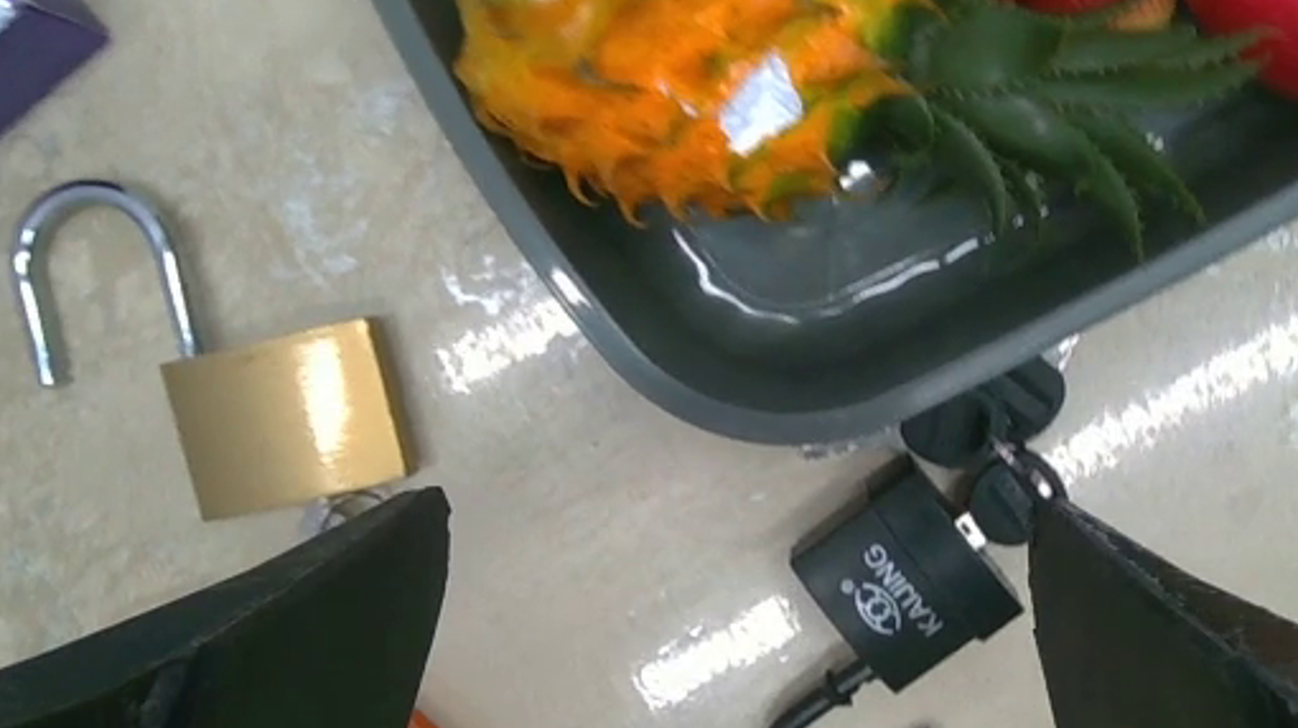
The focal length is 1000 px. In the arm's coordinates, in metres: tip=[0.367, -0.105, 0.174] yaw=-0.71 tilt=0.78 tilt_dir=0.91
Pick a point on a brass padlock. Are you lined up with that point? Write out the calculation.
Brass padlock: at (288, 421)
Going straight down, the gripper lands at: (765, 425)
Offset right in the picture ≈ -0.145 m
Offset up in the picture ≈ -0.007 m
Picture right, in the arm's axes = (cos(yaw), sin(yaw)) = (cos(-0.71), sin(-0.71)) = (0.758, -0.652)
Picture up, in the arm's axes = (-sin(yaw), cos(yaw)) = (0.652, 0.758)
Move = offset right · picture right + offset up · picture up = -0.145 · (0.758, -0.652) + (-0.007) · (0.652, 0.758) = (-0.114, 0.089) m
Goal = tip + move = (0.367, -0.105) + (-0.114, 0.089) = (0.253, -0.016) m
Length of the move = √((-0.114)² + 0.089²) = 0.145 m
Lined up (within 0.02 m)? 0.145 ≥ 0.02, so no
